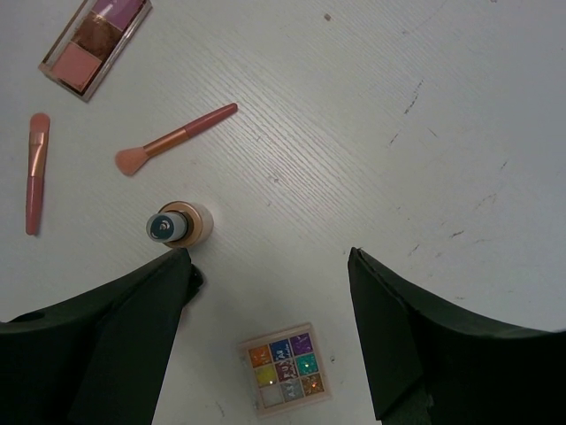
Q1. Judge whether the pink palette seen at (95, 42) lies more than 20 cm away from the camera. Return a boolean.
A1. true

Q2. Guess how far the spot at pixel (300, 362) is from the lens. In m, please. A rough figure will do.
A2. 0.31 m

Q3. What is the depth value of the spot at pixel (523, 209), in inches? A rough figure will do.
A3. 13 in

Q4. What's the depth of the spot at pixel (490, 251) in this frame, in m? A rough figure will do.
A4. 0.33 m

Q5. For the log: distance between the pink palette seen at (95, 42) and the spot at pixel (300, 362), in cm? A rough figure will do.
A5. 34 cm

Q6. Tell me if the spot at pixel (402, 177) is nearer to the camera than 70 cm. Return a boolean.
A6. true

